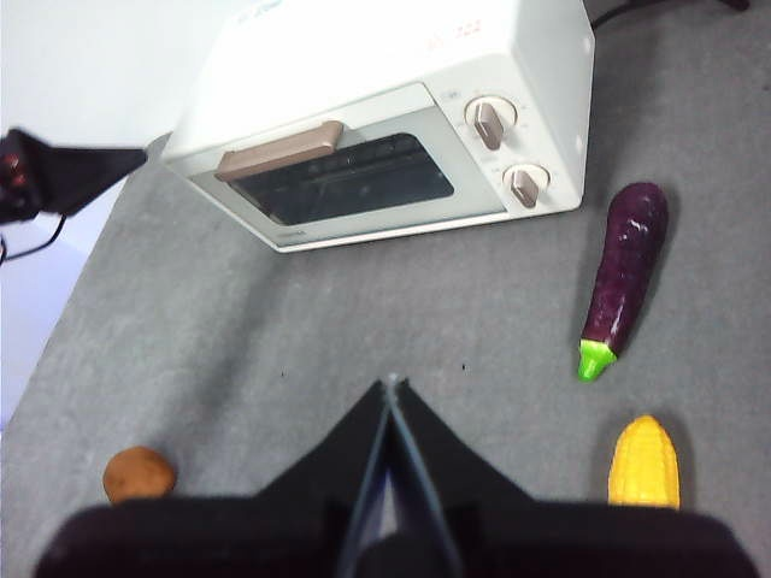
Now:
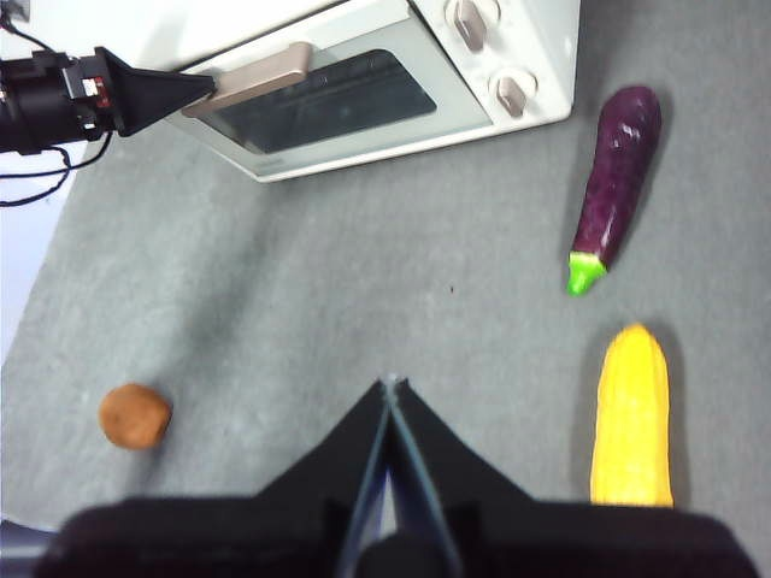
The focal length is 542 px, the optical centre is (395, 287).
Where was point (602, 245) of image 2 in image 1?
[612, 332]
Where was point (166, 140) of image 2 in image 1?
[191, 206]
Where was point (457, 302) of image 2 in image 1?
[468, 381]
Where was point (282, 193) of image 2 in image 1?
[301, 263]
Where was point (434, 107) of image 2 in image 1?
[452, 192]
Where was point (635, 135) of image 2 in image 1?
[643, 229]
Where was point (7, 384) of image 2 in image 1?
[13, 439]
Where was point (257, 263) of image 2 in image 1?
[271, 330]
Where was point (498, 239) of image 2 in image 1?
[509, 319]
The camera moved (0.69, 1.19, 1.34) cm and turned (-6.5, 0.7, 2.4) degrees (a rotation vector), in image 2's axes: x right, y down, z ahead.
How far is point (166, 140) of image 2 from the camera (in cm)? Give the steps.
In image 1: (191, 206)
Lens distortion: small
Without the rotation = (191, 206) rotated by (6.5, -0.7, -2.4) degrees = (174, 150)
Shift in y = 150 - 140 = 10 px
Pixels from centre = 150 - 287 = -137 px
Depth = (focal length · move down - pixels from centre · move ahead) / shift = (542 · 1.19 - (-137) · 1.34) / 10 = (644.98 - (-183.58)) / 10 = 828.56 / 10 = 82.9 cm
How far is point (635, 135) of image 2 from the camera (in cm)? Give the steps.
In image 1: (643, 229)
Lens distortion: small
Without the rotation = (643, 229) rotated by (6.5, -0.7, -2.4) degrees = (636, 156)
Shift in y = 156 - 135 = 21 px
Pixels from centre = 156 - 287 = -131 px
Depth = (focal length · move down - pixels from centre · move ahead) / shift = (542 · 1.19 - (-131) · 1.34) / 21 = (644.98 - (-175.54)) / 21 = 820.52 / 21 = 39.1 cm
